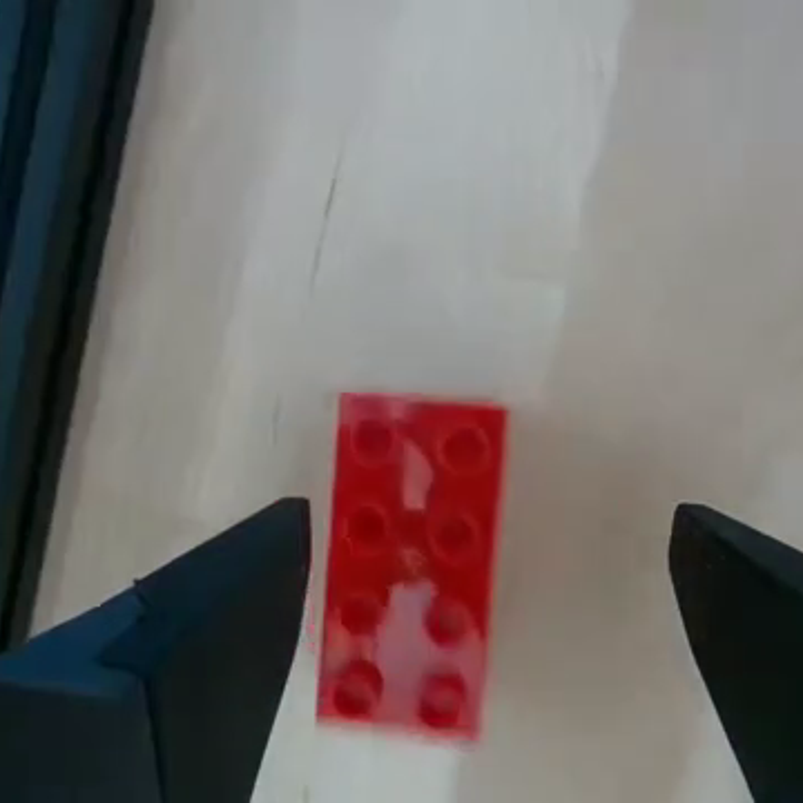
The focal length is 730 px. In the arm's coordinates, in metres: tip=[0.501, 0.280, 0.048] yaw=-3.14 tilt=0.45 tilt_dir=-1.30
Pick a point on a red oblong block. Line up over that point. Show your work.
Red oblong block: pixel (420, 565)
Where the gripper would land: (499, 525)
Offset right in the image: about -0.014 m
Offset up in the image: about -0.008 m
Image right, in the arm's axes = (cos(yaw), sin(yaw)) = (cos(-3.14), sin(-3.14)) = (-1.000, -0.002)
Image up, in the arm's axes = (-sin(yaw), cos(yaw)) = (0.002, -1.000)
Move = offset right * image right + offset up * image up = -0.014 * (-1.000, -0.002) + (-0.008) * (0.002, -1.000) = (0.014, 0.008) m
New position = tip + move = (0.501, 0.280) + (0.014, 0.008) = (0.515, 0.288) m
Distance to move = sqrt(0.014^2 + 0.008^2) = 0.016 m
Lined up before the move (within 0.02 m)? 0.016 < 0.02, so yes
